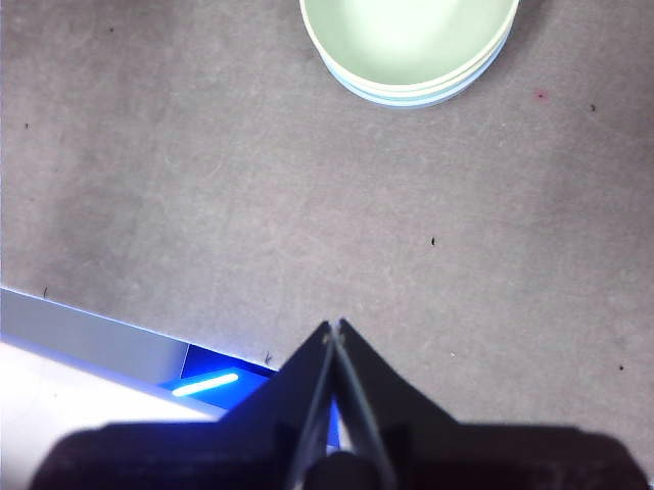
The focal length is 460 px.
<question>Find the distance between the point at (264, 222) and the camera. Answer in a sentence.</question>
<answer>The point at (264, 222) sits 0.383 m from the camera.</answer>
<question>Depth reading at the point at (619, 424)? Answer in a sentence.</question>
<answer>The camera's distance to the point at (619, 424) comes out to 0.322 m.</answer>
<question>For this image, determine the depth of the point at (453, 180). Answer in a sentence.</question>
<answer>The estimated depth of the point at (453, 180) from the camera is 0.354 m.</answer>
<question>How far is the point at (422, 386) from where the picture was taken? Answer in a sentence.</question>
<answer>Looking through the camera, the point at (422, 386) is about 0.350 m away.</answer>
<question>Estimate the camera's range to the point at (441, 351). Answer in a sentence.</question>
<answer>The camera is separated from the point at (441, 351) by 0.348 m.</answer>
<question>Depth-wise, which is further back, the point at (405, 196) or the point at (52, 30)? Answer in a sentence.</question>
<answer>Comparing the point at (52, 30) and the point at (405, 196), the more distant object is the point at (52, 30).</answer>
